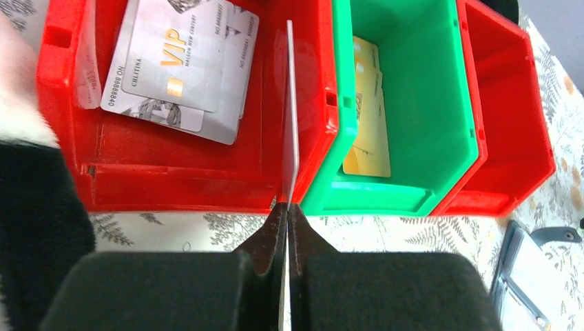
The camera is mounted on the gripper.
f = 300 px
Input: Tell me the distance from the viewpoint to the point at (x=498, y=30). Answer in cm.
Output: 27.5
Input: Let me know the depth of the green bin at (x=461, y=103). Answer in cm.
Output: 21.0
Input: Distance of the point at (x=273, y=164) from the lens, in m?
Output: 0.194
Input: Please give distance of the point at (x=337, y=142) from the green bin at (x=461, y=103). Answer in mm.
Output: 116
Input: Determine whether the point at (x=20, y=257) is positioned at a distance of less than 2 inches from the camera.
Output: nope
